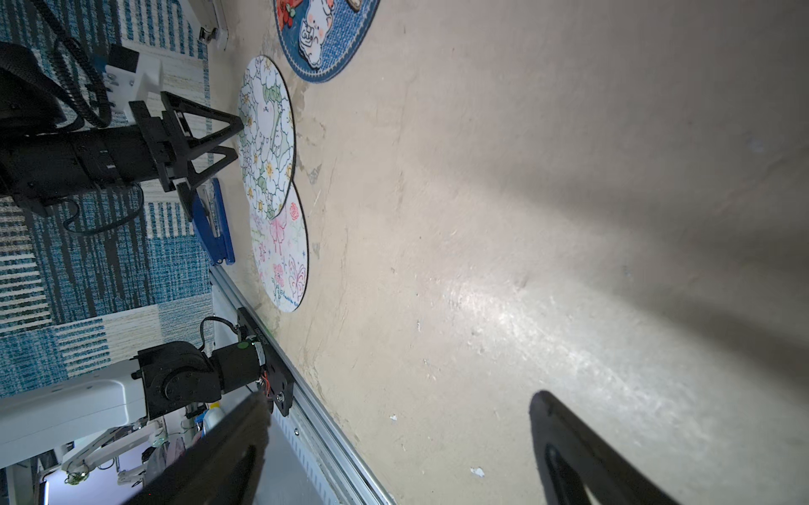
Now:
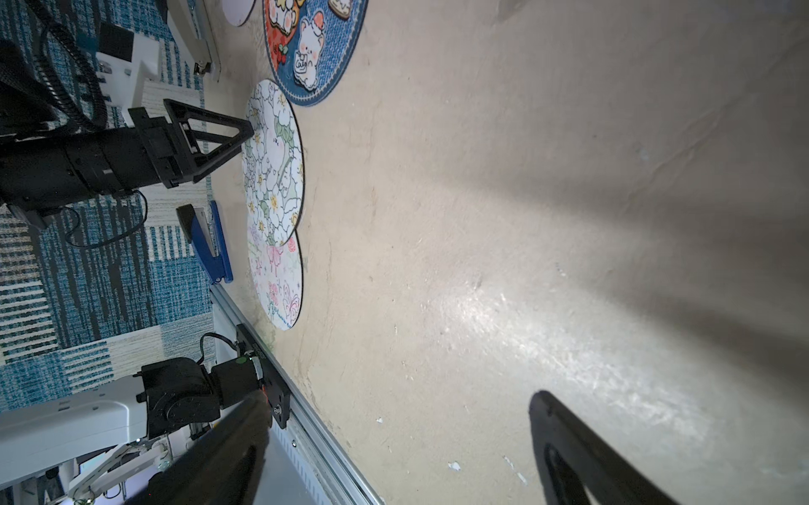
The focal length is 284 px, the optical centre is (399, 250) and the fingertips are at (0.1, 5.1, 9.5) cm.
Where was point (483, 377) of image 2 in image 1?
[520, 383]
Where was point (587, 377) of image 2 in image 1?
[648, 393]
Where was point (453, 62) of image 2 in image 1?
[511, 31]
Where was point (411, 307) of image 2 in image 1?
[438, 303]
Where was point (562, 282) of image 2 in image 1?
[629, 287]
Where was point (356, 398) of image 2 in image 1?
[368, 393]
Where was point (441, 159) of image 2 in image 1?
[487, 143]
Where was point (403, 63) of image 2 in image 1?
[447, 31]
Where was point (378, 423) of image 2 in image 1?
[392, 420]
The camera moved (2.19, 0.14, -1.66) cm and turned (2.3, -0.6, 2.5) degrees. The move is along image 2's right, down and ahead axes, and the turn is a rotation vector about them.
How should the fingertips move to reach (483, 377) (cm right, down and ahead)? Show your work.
In image 1: (520, 383)
Lens distortion: small
Without the rotation = (520, 383) rotated by (-2.3, 0.6, -2.5) degrees = (532, 392)
Parallax in x = 532 − 483 = 49 px
Pixels from centre = 532 − 399 = 133 px
Depth = (focal length × move right − pixels from centre × move ahead) / parallax = (284 × 2.19 − 133 × (-1.66)) / 49 = (621.96 − (-220.78)) / 49 = 842.74 / 49 = 17.2 cm
Right of the camera ≈ 5.1 cm
Down from the camera ≈ 7.1 cm
From the fingertips = (right, down, depth) − fingertips = (5.1, 7.1, 17.2) − (0.1, 5.1, 9.5) = (5.0, 2.0, 7.7) cm
Between the fingers? no
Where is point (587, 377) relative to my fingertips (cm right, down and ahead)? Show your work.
In image 1: (648, 393)
Lens distortion: small
Without the rotation = (648, 393) rotated by (-2.3, 0.6, -2.5) degrees = (665, 398)
Parallax in x = 665 − 587 = 78 px
Pixels from centre = 665 − 399 = 266 px
Depth = (focal length × move right − pixels from centre × move ahead) / parallax = (284 × 2.19 − 266 × (-1.66)) / 78 = (621.96 − (-441.56)) / 78 = 1063.52 / 78 = 13.6 cm
Right of the camera ≈ 9.0 cm
Down from the camera ≈ 5.7 cm
From the fingertips = (right, down, depth) − fingertips = (9.0, 5.7, 13.6) − (0.1, 5.1, 9.5) = (8.9, 0.6, 4.1) cm
Between the fingers? no
